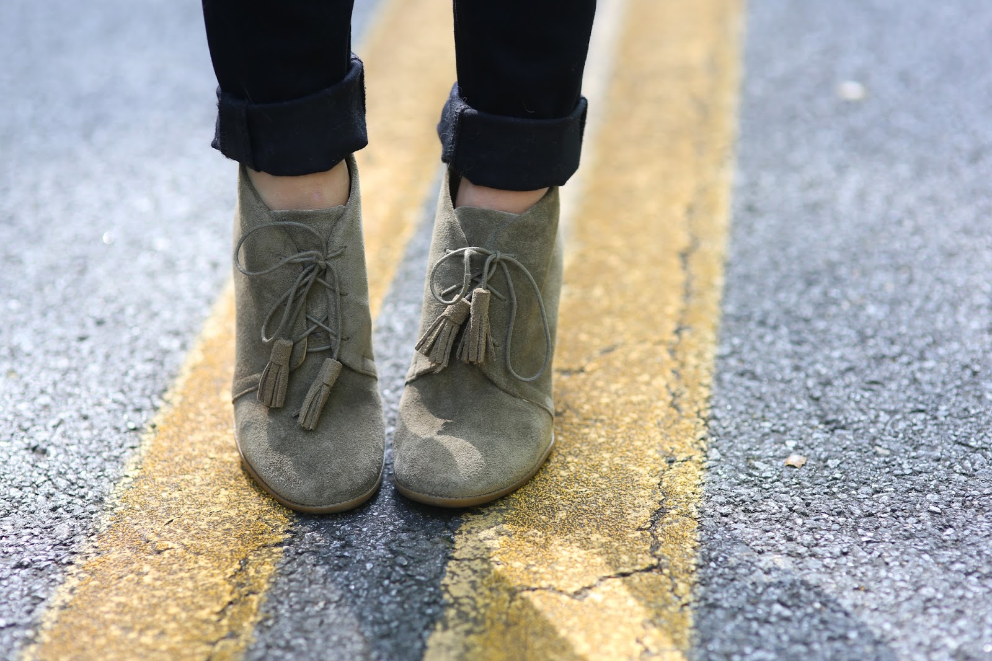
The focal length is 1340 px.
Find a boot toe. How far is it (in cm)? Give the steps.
Position in the image: (466, 439)
Opposite edges: (395, 443), (552, 434)
Apparent span = √((552 − 395)² + (443 − 434)²) = 157 px
Real span ≈ 9.6 cm
Distance = focal length × real span / apparent span = 1340 × 9.6 / 157 = 81.9 cm
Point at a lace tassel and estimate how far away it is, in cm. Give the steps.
Position in the image: (477, 330)
Opposite edges: (474, 363), (482, 289)
Apparent span = √((482 − 474)² + (363 − 289)²) = 74 px
Real span ≈ 4.5 cm
Distance = focal length × real span / apparent span = 1340 × 4.5 / 74 = 81.5 cm
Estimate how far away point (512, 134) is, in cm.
78.1
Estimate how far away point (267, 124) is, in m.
0.756
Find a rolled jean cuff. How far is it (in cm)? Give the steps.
Position in the image: (296, 128)
Opposite edges: (212, 146), (363, 114)
Apparent span = √((363 − 212)² + (146 − 114)²) = 154 px
Real span ≈ 8.8 cm
Distance = focal length × real span / apparent span = 1340 × 8.8 / 154 = 76.6 cm
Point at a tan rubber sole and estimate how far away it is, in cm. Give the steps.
Position in the image: (474, 498)
Opposite edges: (403, 494), (545, 461)
Apparent span = √((545 − 403)² + (494 − 461)²) = 146 px
Real span ≈ 8.7 cm
Distance = focal length × real span / apparent span = 1340 × 8.7 / 146 = 79.8 cm
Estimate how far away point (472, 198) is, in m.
0.816
